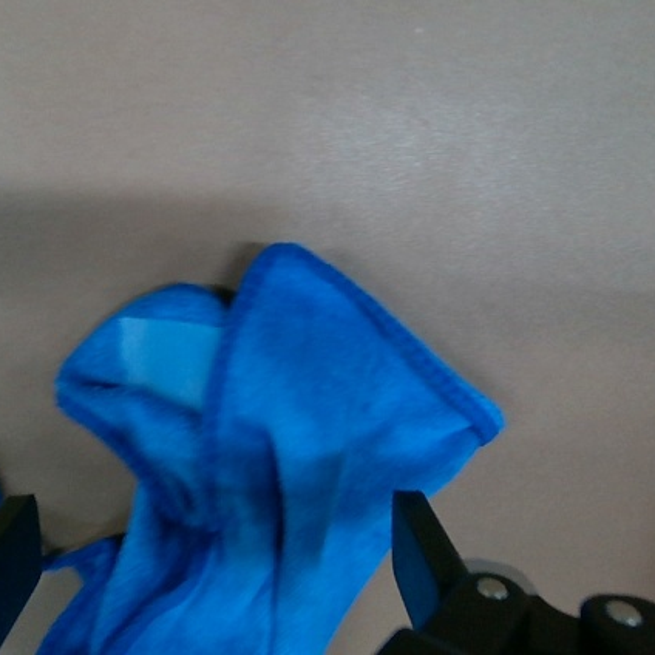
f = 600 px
Seen from the gripper's frame, the fingertips reach the blue fabric at (271, 416) by moving 0.6 inches to the right, 0.8 inches up and 0.5 inches forward.
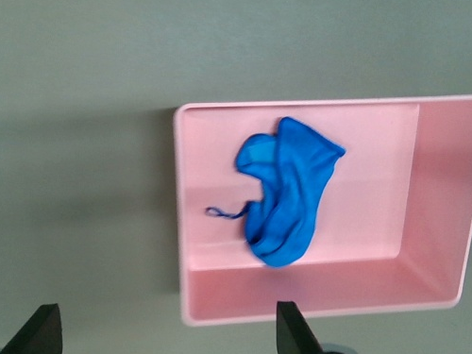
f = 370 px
Seen from the gripper's frame, the fingertips reach the blue fabric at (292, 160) by moving 5.2 inches to the right, 1.8 inches up and 10.9 inches forward.
